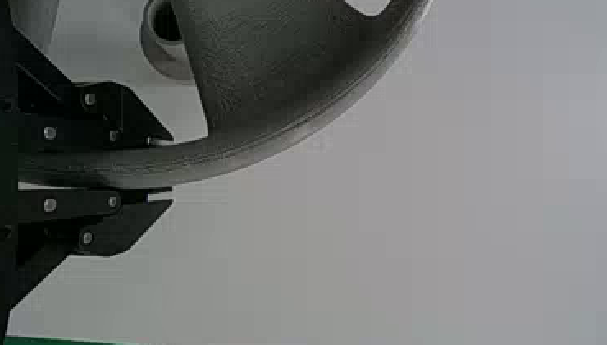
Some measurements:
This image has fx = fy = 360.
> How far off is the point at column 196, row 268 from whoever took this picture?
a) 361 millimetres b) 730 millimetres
a) 361 millimetres
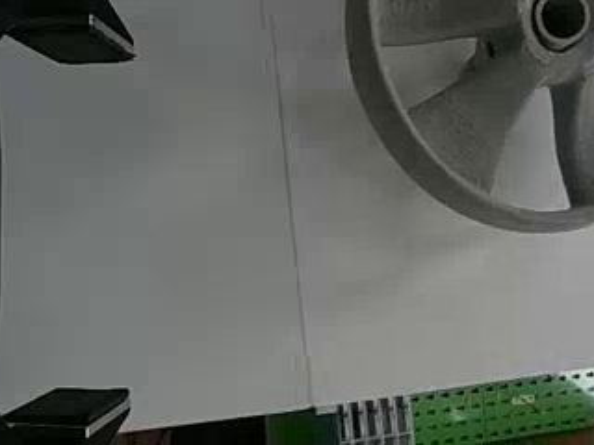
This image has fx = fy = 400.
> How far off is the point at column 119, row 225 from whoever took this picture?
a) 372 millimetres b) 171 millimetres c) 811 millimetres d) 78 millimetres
a) 372 millimetres
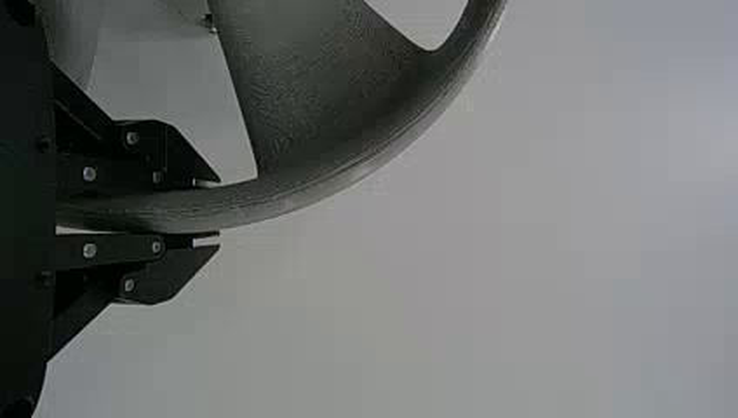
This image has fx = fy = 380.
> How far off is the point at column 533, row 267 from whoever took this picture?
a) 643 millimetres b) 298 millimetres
b) 298 millimetres
